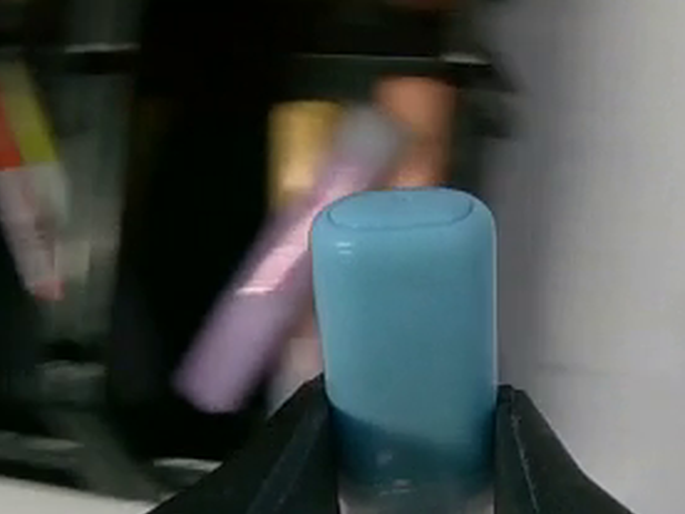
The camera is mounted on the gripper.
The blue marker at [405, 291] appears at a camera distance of 5 inches.
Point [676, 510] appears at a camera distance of 13 inches.
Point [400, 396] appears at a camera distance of 5 inches.
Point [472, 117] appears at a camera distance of 11 inches.
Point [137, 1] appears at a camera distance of 12 inches.
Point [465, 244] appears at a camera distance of 5 inches.
